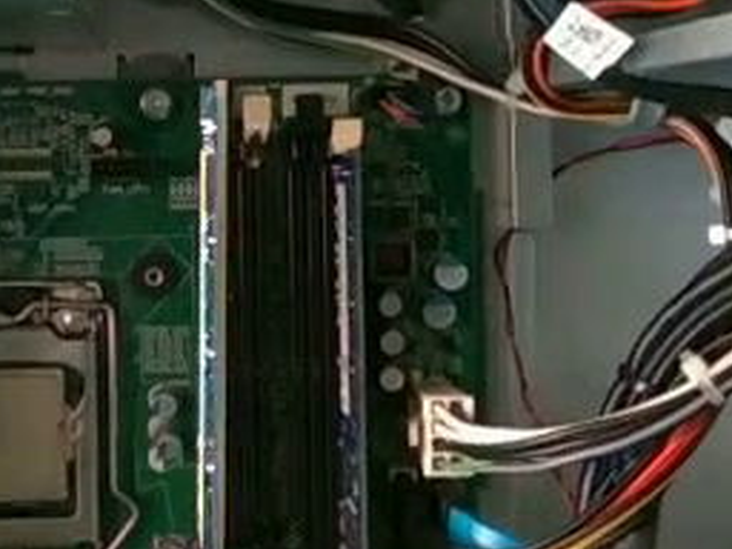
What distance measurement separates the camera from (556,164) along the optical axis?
31.0cm

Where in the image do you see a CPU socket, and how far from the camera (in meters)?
(1, 427), 0.272 meters

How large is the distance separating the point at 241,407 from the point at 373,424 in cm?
3.4

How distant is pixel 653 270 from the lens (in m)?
0.321

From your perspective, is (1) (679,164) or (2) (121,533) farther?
(1) (679,164)

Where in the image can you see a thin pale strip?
(213,355)

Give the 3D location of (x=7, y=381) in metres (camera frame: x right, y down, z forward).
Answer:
(-0.087, 0.027, 0.271)

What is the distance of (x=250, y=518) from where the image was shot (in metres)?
0.282

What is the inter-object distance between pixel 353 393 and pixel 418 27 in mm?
91

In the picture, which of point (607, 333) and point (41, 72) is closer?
point (41, 72)

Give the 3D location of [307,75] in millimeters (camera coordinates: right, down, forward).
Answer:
(-15, -50, 287)

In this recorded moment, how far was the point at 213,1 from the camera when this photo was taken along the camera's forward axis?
27.0cm

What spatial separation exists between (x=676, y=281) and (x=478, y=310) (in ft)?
0.194

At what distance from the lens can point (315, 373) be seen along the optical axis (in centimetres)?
28.5

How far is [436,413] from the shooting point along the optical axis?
273mm

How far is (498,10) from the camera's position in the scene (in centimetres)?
29.9

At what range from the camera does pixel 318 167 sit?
277 millimetres

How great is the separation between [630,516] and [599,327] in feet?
0.252
